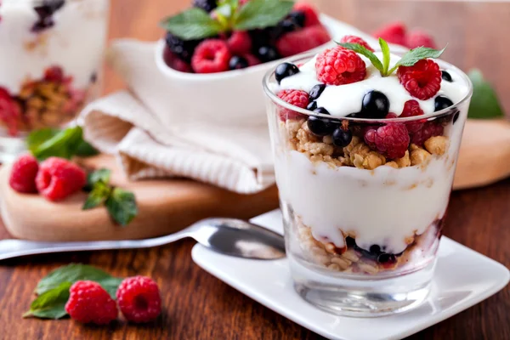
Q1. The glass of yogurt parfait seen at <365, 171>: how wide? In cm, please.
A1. About 6.9 cm, judging by the image.

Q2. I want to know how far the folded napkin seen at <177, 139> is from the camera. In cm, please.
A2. Approximately 63.5 cm.

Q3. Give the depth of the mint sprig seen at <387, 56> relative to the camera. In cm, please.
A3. That's 46.6 cm.

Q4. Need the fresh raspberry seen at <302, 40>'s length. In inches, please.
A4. 1.1 in, roughly.

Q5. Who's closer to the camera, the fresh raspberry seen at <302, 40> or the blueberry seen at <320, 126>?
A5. The blueberry is closer.

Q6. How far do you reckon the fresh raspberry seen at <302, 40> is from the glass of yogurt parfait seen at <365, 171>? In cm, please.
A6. Looks like 20.5 cm.

